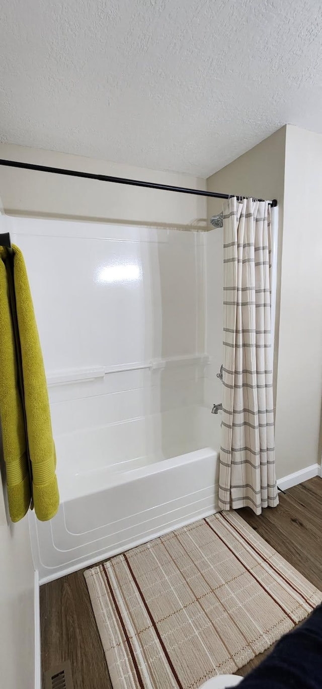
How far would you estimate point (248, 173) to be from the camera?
2066 millimetres

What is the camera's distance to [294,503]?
6.64 ft

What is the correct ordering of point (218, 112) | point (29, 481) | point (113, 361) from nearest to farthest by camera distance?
1. point (29, 481)
2. point (218, 112)
3. point (113, 361)

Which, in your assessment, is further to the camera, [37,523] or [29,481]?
[37,523]

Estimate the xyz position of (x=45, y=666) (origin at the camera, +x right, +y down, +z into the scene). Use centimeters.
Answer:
(-45, 124, 117)

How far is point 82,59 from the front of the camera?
125cm

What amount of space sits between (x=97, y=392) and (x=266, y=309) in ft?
4.33

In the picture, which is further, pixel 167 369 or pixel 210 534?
pixel 167 369

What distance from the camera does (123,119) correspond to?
5.47 feet

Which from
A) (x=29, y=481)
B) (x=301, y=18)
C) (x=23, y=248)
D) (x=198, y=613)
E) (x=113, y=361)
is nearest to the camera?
(x=29, y=481)

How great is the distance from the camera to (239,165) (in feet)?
7.05

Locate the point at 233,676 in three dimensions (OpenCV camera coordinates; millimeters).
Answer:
(256, 1178, 1072)

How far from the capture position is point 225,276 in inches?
70.6

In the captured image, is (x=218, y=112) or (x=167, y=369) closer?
(x=218, y=112)

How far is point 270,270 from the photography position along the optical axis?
186 cm

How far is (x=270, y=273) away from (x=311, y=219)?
0.46 m

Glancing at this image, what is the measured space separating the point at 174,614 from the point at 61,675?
487mm

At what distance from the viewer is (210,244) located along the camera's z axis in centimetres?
249

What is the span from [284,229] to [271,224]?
0.28 feet

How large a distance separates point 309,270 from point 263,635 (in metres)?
1.92

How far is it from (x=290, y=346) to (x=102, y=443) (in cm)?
152

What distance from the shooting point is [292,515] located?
1916mm

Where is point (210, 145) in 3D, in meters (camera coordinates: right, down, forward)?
(0.32, -1.30, 1.98)
